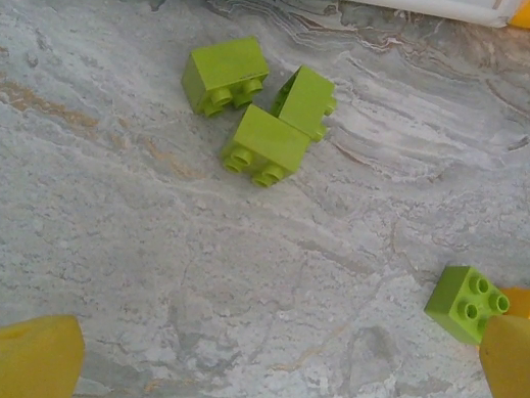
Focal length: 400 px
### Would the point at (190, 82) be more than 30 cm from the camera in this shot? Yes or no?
no

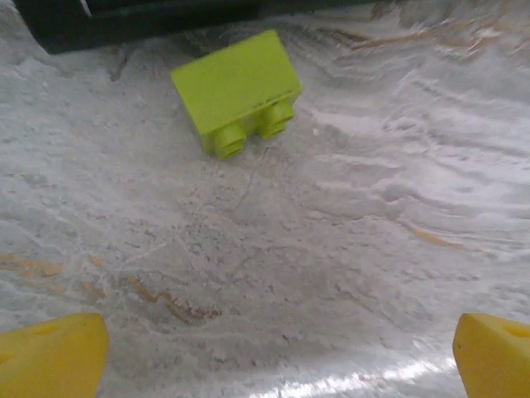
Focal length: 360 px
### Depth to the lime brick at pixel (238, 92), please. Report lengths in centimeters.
9.9 cm

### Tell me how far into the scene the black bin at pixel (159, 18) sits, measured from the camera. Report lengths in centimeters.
10.1 cm

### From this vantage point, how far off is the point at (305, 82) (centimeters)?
13.3 cm

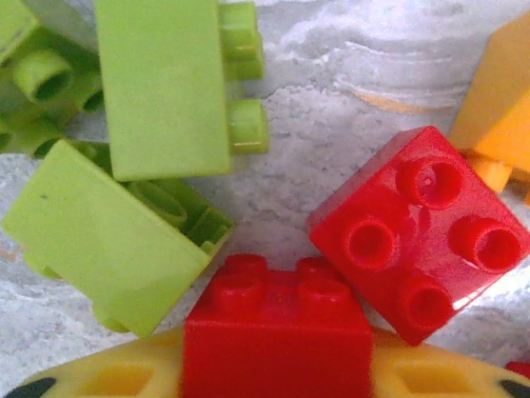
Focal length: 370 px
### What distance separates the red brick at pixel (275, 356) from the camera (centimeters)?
6.2 cm

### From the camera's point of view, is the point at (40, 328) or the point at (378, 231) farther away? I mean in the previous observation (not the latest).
the point at (378, 231)

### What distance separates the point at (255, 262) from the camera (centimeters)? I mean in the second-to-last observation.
12.8 cm

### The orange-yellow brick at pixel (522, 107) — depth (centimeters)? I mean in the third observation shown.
6.3 cm

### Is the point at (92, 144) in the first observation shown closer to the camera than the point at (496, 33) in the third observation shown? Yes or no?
no

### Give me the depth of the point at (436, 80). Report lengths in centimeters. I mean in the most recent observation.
8.5 cm

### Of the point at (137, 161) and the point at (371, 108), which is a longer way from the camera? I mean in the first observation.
the point at (371, 108)

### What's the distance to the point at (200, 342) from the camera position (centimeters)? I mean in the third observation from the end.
18.3 cm

